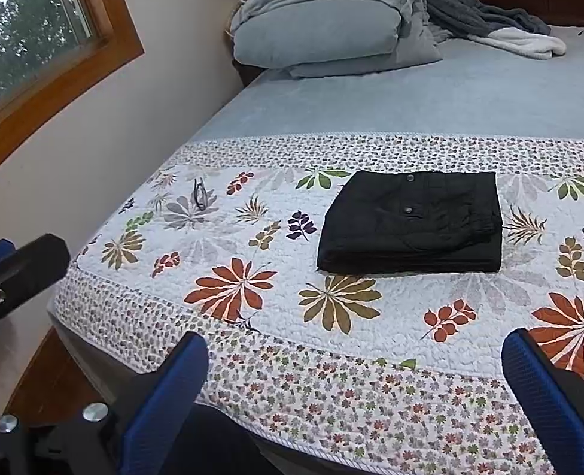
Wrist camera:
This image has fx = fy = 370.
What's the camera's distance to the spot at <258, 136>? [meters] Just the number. 1.148
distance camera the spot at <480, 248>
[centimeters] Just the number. 54.7
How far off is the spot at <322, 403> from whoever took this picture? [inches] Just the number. 19.3
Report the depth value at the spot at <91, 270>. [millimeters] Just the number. 870
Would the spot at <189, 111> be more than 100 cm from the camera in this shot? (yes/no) Yes
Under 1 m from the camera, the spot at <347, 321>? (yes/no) Yes
